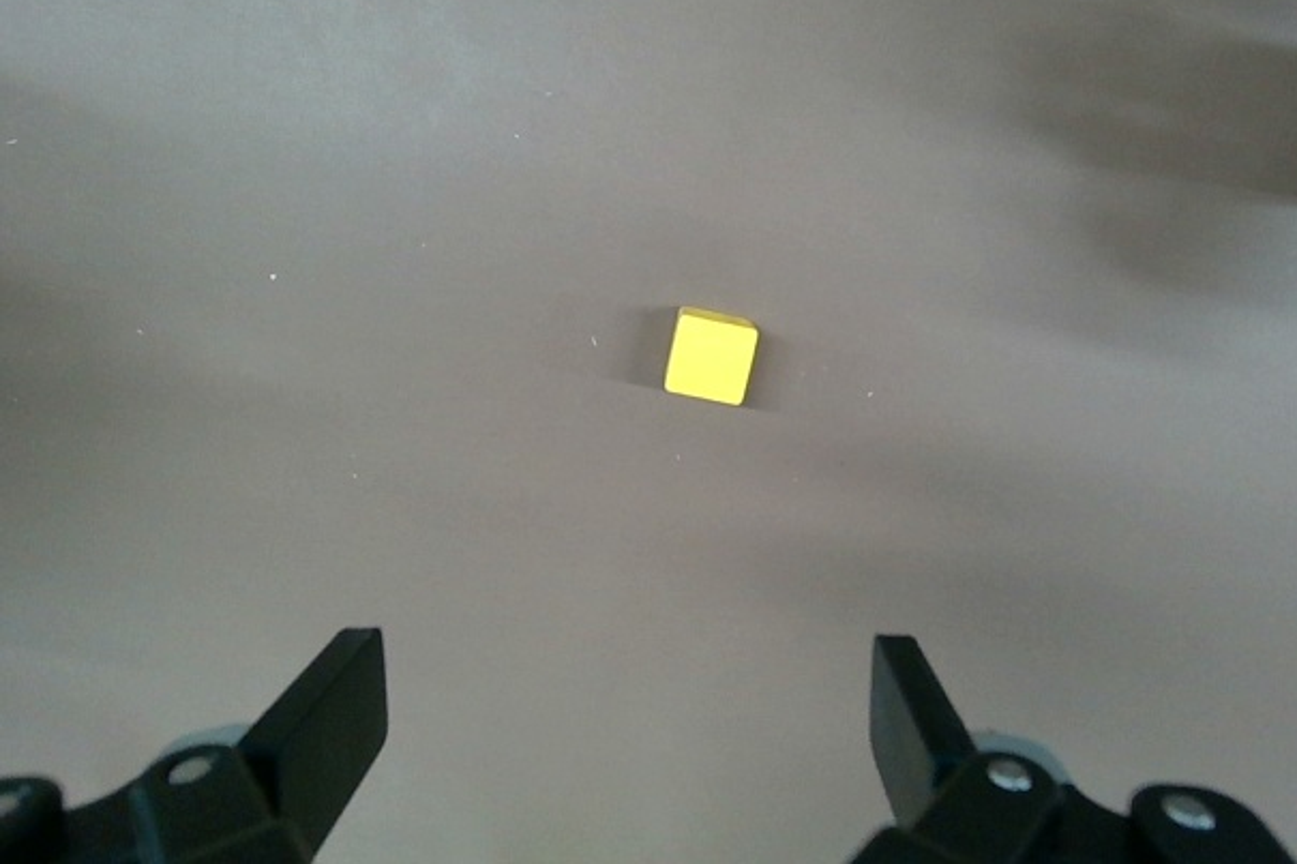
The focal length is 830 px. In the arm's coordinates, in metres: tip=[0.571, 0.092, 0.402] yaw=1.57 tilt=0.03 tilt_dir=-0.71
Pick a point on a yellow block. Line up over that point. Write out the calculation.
Yellow block: at (712, 344)
Where the gripper would land: (678, 370)
Offset right in the picture ~ 0.022 m
Offset up in the picture ~ 0.016 m
Picture right, in the arm's axes = (cos(yaw), sin(yaw)) = (cos(1.57), sin(1.57)) = (0.001, 1.000)
Picture up, in the arm's axes = (-sin(yaw), cos(yaw)) = (-1.000, 0.001)
Move = offset right * picture right + offset up * picture up = 0.022 * (0.001, 1.000) + 0.016 * (-1.000, 0.001) = (-0.016, 0.022) m
Goal = tip + move = (0.571, 0.092) + (-0.016, 0.022) = (0.555, 0.114) m
Distance to move = sqrt((-0.016)**2 + 0.022**2) = 0.027 m
Lined up to begin with (within 0.02 m)? 0.027 >= 0.02, so no
